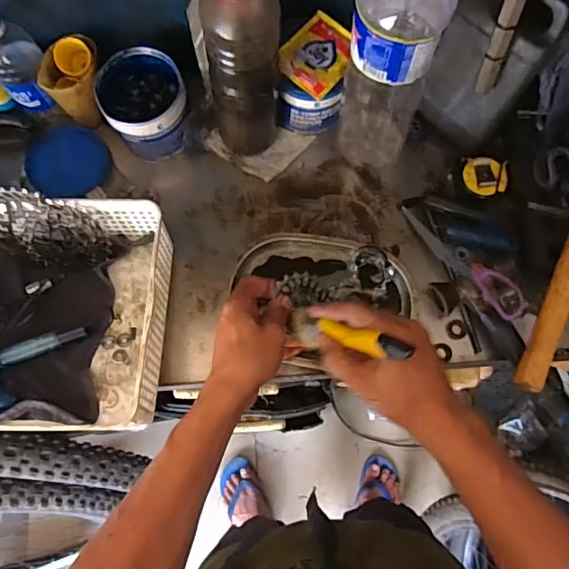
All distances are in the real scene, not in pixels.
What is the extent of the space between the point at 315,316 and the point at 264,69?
254mm

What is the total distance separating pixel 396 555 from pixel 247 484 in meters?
0.85

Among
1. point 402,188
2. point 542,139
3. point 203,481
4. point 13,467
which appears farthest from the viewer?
point 13,467

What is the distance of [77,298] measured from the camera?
60.6 centimetres

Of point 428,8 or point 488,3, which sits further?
point 488,3

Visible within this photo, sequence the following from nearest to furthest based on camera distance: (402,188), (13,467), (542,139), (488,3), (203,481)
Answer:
(203,481), (488,3), (542,139), (402,188), (13,467)

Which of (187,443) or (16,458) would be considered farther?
(16,458)

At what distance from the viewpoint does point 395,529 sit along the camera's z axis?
0.59m

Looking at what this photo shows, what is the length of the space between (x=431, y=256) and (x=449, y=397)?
24.8 cm

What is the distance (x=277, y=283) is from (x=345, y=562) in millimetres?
275

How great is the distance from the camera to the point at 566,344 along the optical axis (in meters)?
0.59

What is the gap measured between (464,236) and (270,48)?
1.009 ft

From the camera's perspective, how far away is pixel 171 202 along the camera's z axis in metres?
0.68

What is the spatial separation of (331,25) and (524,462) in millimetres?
929

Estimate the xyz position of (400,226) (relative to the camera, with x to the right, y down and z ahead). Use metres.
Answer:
(0.148, -0.074, 0.646)

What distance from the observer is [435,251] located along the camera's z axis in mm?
619

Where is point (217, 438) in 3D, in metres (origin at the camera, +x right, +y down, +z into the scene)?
(-0.056, 0.129, 0.433)

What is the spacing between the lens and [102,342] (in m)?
0.59

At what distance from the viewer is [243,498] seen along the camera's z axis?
1.30 m

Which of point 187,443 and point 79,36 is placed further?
point 79,36

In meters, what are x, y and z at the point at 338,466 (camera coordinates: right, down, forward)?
(0.142, 0.476, 1.334)

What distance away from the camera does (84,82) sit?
0.60m

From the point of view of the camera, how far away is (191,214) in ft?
2.19
